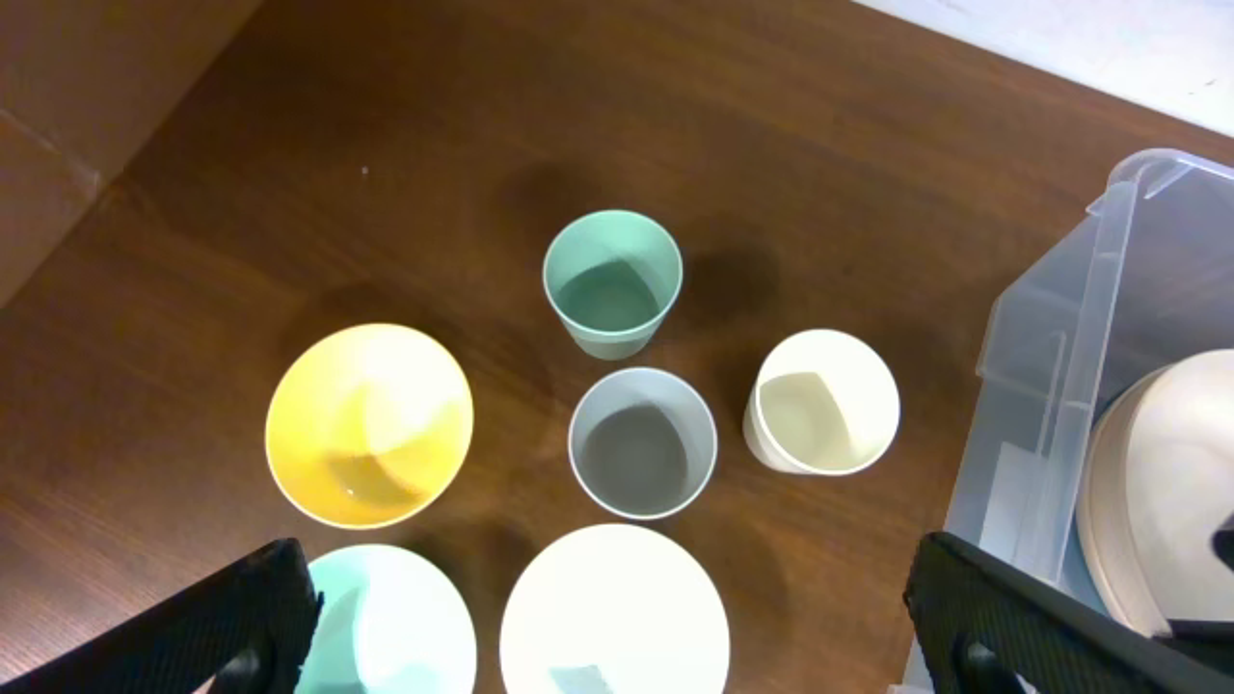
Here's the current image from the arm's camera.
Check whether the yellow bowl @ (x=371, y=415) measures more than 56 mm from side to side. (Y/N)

Y

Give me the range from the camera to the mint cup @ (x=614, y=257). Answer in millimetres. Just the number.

400

